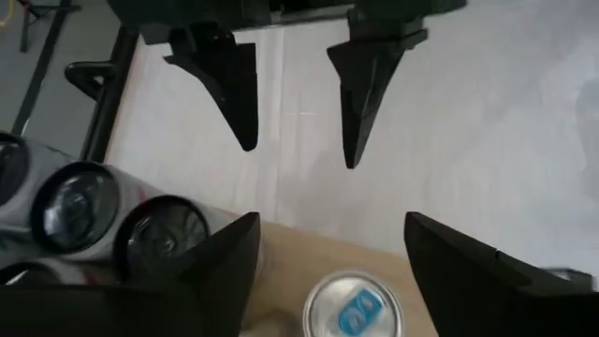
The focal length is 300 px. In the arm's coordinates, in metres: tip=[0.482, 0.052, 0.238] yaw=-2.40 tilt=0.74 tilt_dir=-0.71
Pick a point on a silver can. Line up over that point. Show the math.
Silver can: at (32, 160)
Where the gripper would land: (337, 267)
Error right in the image ≈ -0.182 m
Error up in the image ≈ 0.053 m
Image right, in the arm's axes = (cos(yaw), sin(yaw)) = (cos(-2.40), sin(-2.40)) = (-0.737, -0.675)
Image up, in the arm's axes = (-sin(yaw), cos(yaw)) = (0.675, -0.737)
Move = error right · image right + error up · image up = -0.182 · (-0.737, -0.675) + 0.053 · (0.675, -0.737) = (0.170, 0.084) m
Goal = tip + move = (0.482, 0.052) + (0.170, 0.084) = (0.652, 0.136) m
Length of the move = √(0.170² + 0.084²) = 0.190 m
Lined up before moving (within 0.02 m)? 0.190 ≥ 0.02, so no
